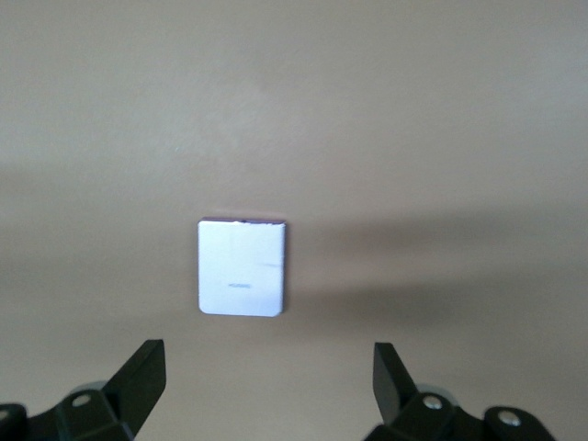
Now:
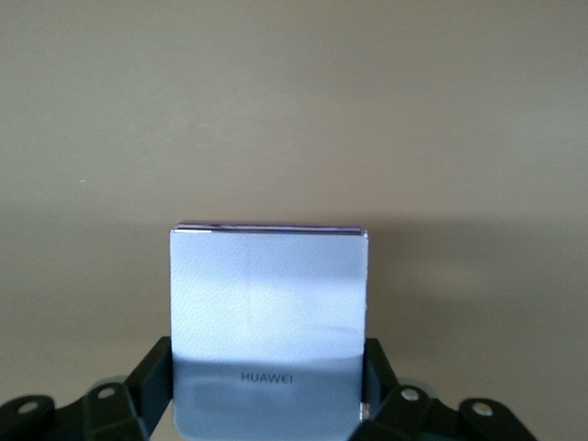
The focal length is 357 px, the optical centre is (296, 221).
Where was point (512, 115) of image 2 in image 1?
[544, 30]
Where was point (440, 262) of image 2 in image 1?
[495, 171]
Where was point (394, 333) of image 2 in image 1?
[462, 241]
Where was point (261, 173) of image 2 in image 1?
[329, 116]
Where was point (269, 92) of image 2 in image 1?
[328, 46]
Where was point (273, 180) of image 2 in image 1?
[340, 121]
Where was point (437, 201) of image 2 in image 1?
[486, 118]
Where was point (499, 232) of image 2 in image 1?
[545, 137]
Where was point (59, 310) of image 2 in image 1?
[170, 261]
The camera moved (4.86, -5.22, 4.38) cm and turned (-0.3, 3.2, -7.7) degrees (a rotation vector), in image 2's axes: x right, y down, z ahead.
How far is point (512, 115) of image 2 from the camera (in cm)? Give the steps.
Match in image 1: (544, 30)
Lens distortion: small
With the camera's turn undone = (544, 30) rotated by (0.3, -3.2, 7.7) degrees = (538, 67)
Disparity in y = 67 - 115 = -48 px
Pixels from centre = 67 - 221 = -154 px
Depth = (focal length * move down - pixels from centre * move ahead) / disparity = (357 * (-5.22) - (-154) * 4.38) / (-48) = (-1863.54 - (-674.52)) / (-48) = -1189.02 / (-48) = 24.8 cm
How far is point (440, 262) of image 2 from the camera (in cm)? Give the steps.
Match in image 1: (495, 171)
Lens distortion: small
With the camera's turn undone = (495, 171) rotated by (0.3, -3.2, 7.7) degrees = (475, 196)
Disparity in y = 196 - 262 = -66 px
Pixels from centre = 196 - 221 = -25 px
Depth = (focal length * move down - pixels from centre * move ahead) / disparity = (357 * (-5.22) - (-25) * 4.38) / (-66) = (-1863.54 - (-109.5)) / (-66) = -1754.04 / (-66) = 26.6 cm
